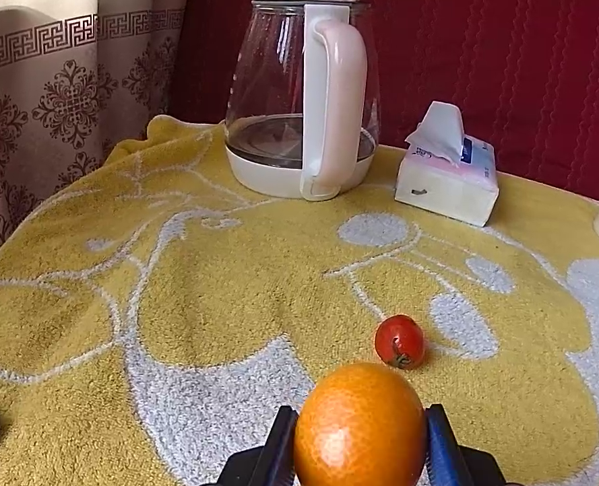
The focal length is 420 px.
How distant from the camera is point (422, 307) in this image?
0.26m

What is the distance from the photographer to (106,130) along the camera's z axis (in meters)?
0.72

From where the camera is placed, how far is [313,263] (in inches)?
11.20

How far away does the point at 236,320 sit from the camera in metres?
0.24

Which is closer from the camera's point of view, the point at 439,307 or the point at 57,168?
the point at 439,307

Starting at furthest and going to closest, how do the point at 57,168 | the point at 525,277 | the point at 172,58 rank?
1. the point at 172,58
2. the point at 57,168
3. the point at 525,277

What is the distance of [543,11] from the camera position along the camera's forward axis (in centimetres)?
71.3

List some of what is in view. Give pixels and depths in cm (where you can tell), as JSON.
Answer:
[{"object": "tissue pack", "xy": [448, 169], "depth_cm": 35.7}, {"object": "small red tomato", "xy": [399, 341], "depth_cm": 21.0}, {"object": "glass kettle", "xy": [304, 95]}]

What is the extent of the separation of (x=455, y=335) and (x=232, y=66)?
2.954ft

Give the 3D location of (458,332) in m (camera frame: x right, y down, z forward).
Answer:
(0.100, 0.055, 0.243)

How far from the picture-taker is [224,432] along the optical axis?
0.587 feet

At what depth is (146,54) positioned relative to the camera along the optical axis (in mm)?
754

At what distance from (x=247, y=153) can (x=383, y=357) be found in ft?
0.77

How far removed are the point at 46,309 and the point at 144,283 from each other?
0.240 feet

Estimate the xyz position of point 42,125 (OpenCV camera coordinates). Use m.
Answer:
(-0.426, -0.208, 0.570)

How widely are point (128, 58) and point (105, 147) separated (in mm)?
189

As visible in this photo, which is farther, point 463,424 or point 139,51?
point 139,51

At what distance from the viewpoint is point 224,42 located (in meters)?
0.93
